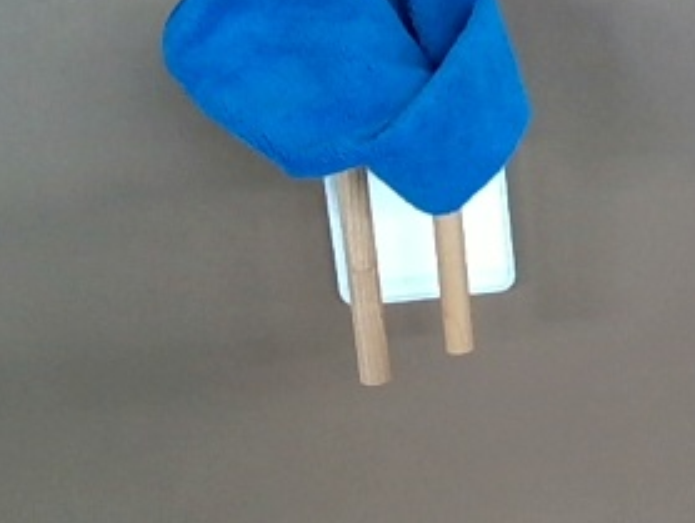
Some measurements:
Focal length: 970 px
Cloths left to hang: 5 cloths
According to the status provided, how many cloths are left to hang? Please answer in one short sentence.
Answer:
There are 5 cloths left to hang.
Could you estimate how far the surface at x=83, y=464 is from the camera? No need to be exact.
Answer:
Maybe 65 centimetres.
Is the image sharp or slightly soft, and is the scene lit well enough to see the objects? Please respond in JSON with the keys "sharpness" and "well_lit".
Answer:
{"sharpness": "slightly soft", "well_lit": true}
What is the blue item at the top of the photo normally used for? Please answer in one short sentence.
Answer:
It appears to be a cloth, which is normally used for wiping or drying things.
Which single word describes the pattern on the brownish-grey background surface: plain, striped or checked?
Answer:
Plain
